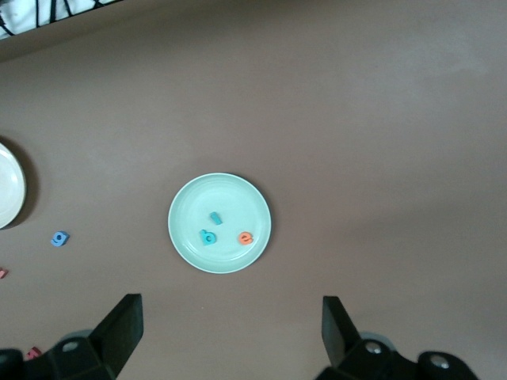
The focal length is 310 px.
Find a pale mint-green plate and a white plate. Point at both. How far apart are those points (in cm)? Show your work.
Pale mint-green plate: at (224, 194), depth ≈ 60.0 cm
White plate: at (13, 188), depth ≈ 61.0 cm
Offset across the image ≈ 42.7 cm
Depth offset = 61.0 - 60.0 = 1.0 cm
Straight-line distance = sqrt(offset across the image^2 + depth offset^2) = sqrt(42.7^2 + 1.0^2) = 42.7 cm
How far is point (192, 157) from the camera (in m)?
0.602
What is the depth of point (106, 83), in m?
0.592
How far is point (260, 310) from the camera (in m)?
0.635
